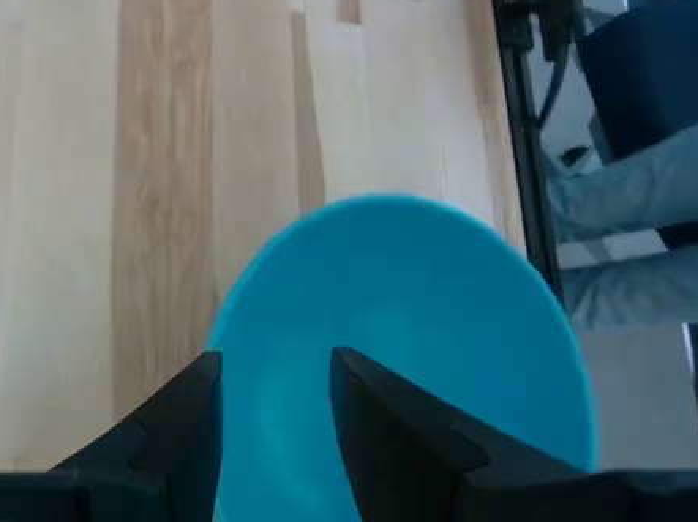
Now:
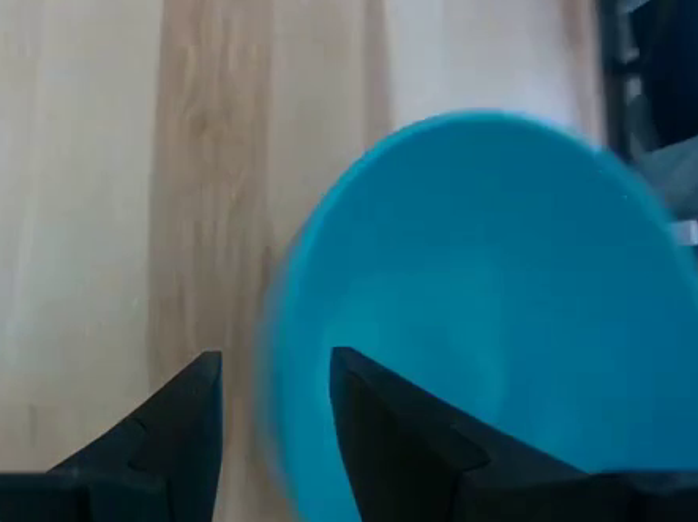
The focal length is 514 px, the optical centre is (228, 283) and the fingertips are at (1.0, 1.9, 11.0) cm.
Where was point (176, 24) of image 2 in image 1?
[128, 117]
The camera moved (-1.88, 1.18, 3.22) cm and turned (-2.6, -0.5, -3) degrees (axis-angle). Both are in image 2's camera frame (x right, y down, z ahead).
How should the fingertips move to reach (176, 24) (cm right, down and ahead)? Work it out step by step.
Match in image 1: (128, 117)
Lens distortion: small
Corrected for the turn = (128, 117) rotated by (2.6, 0.5, 3) degrees = (141, 86)
Shift in y = 86 − 24 = 62 px
Pixels from centre = 86 − 283 = -197 px
Depth = (focal length × move down − pixels from centre × move ahead) / shift = (514 × 1.18 − (-197) × 3.22) / 62 = (606.52 − (-634.34)) / 62 = 1240.86 / 62 = 20.0 cm
Right of the camera = (x − centre x) × depth / focal length = (176 − 228) × 20.0 / 514 = -2.0 cm
Down from the camera = (y − centre y) × depth / focal length = (24 − 283) × 20.0 / 514 = -10.1 cm
From the fingertips = (right, down, depth) − fingertips = (-2.0, -10.1, 20.0) − (1.0, 1.9, 11.0) = (-3.0, -12.0, 9.0) cm
Between the fingers? no
